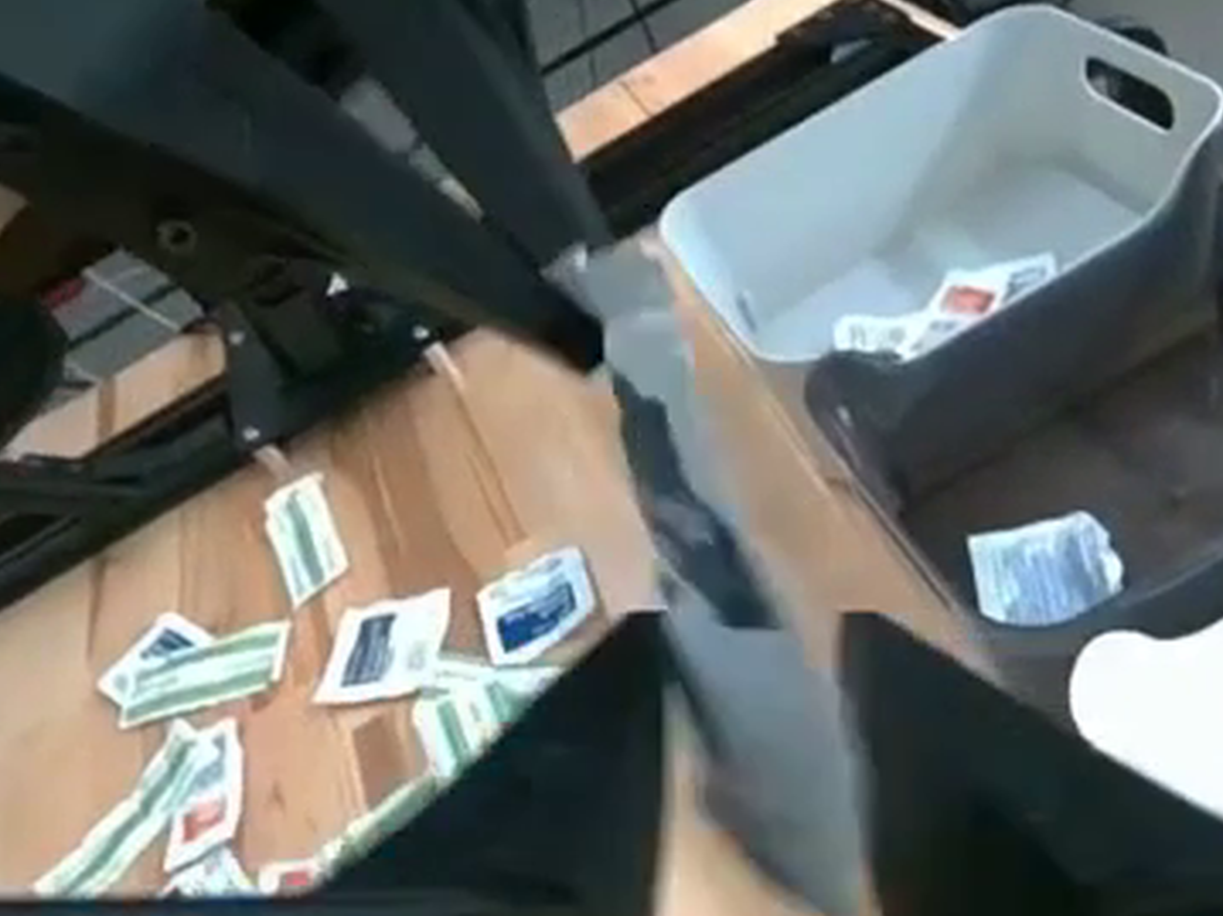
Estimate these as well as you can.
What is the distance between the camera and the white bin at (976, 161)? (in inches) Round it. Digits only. 20
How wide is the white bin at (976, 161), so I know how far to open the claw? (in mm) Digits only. 96
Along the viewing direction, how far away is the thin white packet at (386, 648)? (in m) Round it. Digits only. 0.48
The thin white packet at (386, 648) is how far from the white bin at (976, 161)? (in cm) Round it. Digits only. 35
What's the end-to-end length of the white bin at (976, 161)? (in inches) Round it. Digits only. 8
